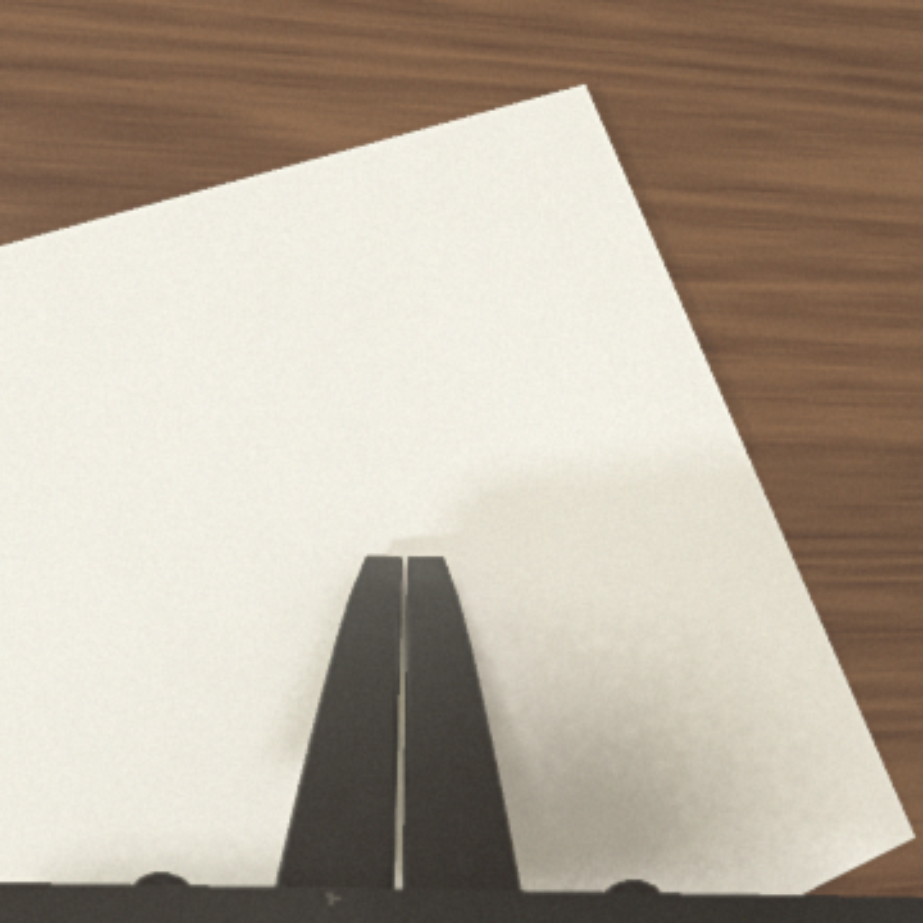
fingers to the tile forward along the approach axis = 11 millimetres
L/R of the tile w.r.t. gripper = left
jaw alignment to the spot at (x=885, y=278) = right: 69 millimetres / up: 21 millimetres
the spot at (x=885, y=278) forward distance from tips along the gripper's axis = 48 millimetres
